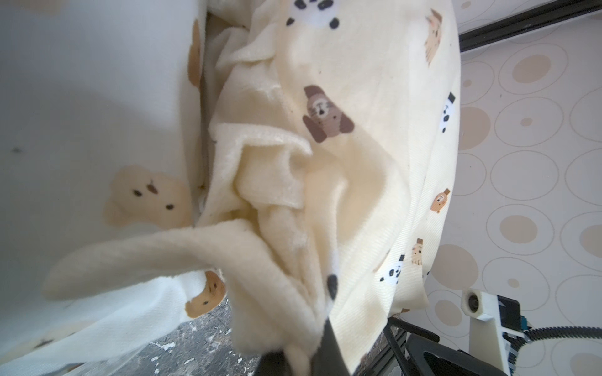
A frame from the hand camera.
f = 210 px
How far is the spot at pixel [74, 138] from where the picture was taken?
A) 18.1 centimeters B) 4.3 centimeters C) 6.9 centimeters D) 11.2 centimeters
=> C
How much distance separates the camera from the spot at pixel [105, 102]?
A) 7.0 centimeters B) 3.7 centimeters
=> A
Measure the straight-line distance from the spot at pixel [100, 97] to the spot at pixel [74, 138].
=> 1.5 centimeters
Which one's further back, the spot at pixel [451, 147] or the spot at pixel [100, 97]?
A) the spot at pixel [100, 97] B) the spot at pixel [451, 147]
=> B
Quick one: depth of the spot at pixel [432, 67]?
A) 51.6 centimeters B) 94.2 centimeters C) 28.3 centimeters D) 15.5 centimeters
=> D
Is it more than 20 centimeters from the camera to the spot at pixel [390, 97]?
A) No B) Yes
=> A
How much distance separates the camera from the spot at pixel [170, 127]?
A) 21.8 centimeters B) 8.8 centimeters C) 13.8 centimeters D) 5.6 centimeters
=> B
